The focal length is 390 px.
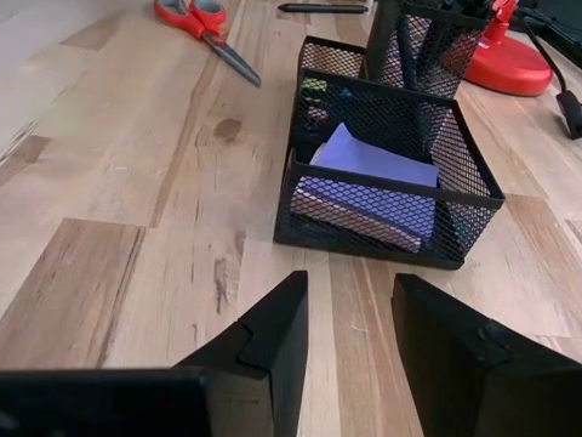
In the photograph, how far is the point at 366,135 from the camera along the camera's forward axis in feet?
0.899

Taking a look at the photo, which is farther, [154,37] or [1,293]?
[154,37]

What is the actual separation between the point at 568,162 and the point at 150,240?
1.136 ft

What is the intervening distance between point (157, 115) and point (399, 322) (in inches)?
9.42

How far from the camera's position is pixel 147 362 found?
0.153 m

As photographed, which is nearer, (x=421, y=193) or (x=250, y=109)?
(x=421, y=193)

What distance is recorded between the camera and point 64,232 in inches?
7.60

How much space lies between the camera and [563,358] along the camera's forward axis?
0.058 meters

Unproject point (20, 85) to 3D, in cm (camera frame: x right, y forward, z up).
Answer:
(-18.3, 27.8, 9.0)

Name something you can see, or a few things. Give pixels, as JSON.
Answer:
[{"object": "black mesh organizer", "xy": [389, 171]}]

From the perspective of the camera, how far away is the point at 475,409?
0.194 feet

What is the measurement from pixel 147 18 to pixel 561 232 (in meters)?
0.415

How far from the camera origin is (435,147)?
0.270 m

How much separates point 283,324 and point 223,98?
268 mm

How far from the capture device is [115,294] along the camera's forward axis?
0.173 metres

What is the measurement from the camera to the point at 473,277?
0.696 feet

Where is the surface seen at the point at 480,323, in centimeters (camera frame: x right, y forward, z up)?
(3.5, 7.0, -1.9)

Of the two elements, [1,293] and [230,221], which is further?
[230,221]
